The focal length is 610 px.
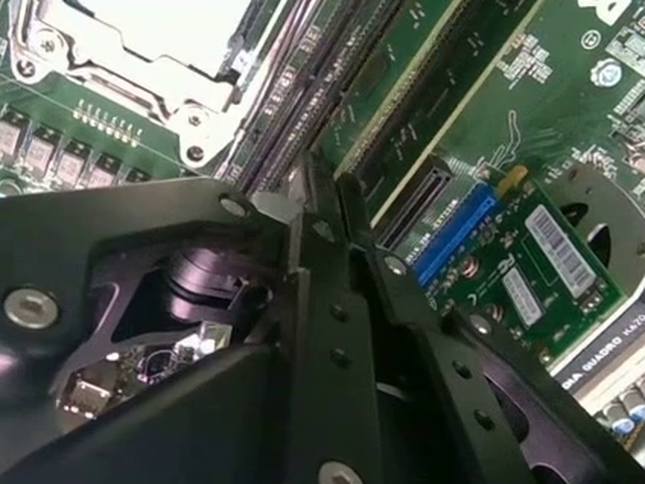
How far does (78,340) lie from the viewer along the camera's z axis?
0.071m

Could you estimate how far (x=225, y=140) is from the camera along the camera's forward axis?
0.185 m

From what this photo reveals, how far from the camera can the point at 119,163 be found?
18.9cm

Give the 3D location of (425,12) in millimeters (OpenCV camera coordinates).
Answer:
(26, -59, 154)

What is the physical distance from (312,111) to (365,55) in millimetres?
23

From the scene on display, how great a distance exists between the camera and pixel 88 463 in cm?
6.0

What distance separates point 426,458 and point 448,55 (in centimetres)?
11.9

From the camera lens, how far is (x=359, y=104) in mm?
168

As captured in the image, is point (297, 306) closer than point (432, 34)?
Yes

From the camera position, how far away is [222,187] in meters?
0.120

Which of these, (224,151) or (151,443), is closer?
(151,443)

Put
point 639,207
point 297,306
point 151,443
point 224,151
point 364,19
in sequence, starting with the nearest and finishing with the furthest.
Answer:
point 151,443
point 297,306
point 639,207
point 364,19
point 224,151

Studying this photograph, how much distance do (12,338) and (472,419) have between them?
61mm

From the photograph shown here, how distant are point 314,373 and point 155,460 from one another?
2.4 cm

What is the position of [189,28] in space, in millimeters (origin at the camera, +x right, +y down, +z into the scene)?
(-36, -59, 161)

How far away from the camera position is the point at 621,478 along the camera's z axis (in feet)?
0.319

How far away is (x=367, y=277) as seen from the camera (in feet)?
0.419

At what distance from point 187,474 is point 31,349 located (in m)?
0.022

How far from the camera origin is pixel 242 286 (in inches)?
4.54

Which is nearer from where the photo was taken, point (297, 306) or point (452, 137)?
point (297, 306)

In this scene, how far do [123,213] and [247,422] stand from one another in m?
0.040

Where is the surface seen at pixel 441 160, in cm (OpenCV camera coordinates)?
(3.7, -2.6, 19.1)

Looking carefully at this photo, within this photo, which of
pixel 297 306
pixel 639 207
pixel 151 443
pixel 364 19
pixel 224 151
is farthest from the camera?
pixel 224 151
